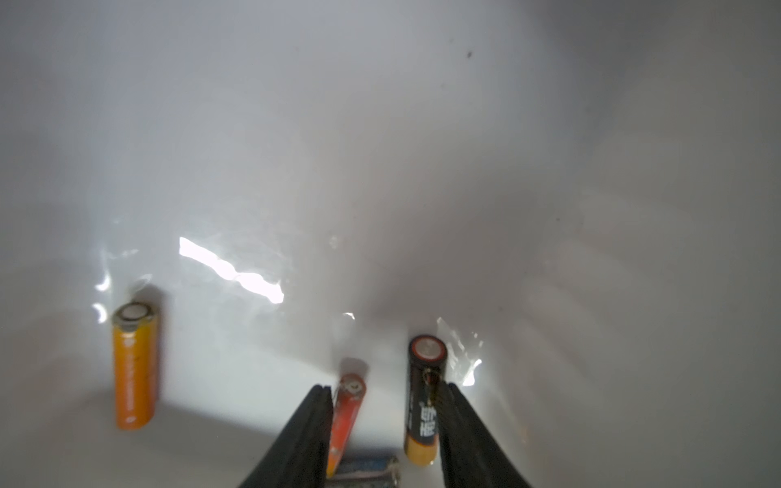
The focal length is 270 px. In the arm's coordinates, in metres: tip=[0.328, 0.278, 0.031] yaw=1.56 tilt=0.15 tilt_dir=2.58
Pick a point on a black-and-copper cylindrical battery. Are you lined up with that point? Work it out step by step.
Black-and-copper cylindrical battery: at (427, 348)
Where the gripper would land: (384, 373)
Offset right in the image ~ 0.015 m
Offset up in the image ~ 0.013 m
Image right, in the arm's axes = (cos(yaw), sin(yaw)) = (cos(1.56), sin(1.56)) = (0.011, 1.000)
Image up, in the arm's axes = (-sin(yaw), cos(yaw)) = (-1.000, 0.011)
Move = offset right * image right + offset up * image up = 0.015 * (0.011, 1.000) + 0.013 * (-1.000, 0.011) = (-0.013, 0.015) m
Target = tip + move = (0.328, 0.278) + (-0.013, 0.015) = (0.315, 0.293) m
Length of the move = sqrt((-0.013)**2 + 0.015**2) = 0.01985 m
Lined up (within 0.02 m)? 0.01985 < 0.02, so yes
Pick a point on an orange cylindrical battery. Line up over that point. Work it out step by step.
Orange cylindrical battery: at (134, 319)
Where the gripper would land: (384, 373)
Offset right in the image ~ -0.076 m
Offset up in the image ~ 0.031 m
Image right, in the arm's axes = (cos(yaw), sin(yaw)) = (cos(1.56), sin(1.56)) = (0.011, 1.000)
Image up, in the arm's axes = (-sin(yaw), cos(yaw)) = (-1.000, 0.011)
Move = offset right * image right + offset up * image up = -0.076 * (0.011, 1.000) + 0.031 * (-1.000, 0.011) = (-0.032, -0.076) m
Target = tip + move = (0.328, 0.278) + (-0.032, -0.076) = (0.296, 0.202) m
Length of the move = sqrt((-0.032)**2 + (-0.076)**2) = 0.082 m
Lined up to begin with (within 0.02 m)? 0.082 >= 0.02, so no
